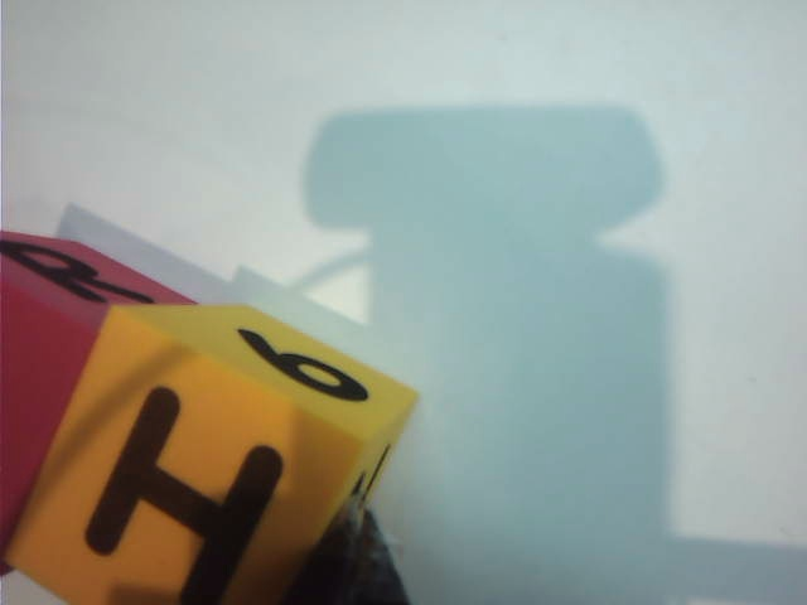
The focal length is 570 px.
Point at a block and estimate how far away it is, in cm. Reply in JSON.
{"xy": [220, 434], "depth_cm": 9.0}
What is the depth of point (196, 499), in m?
0.090
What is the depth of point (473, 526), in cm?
14.0
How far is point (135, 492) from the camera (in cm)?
9.2
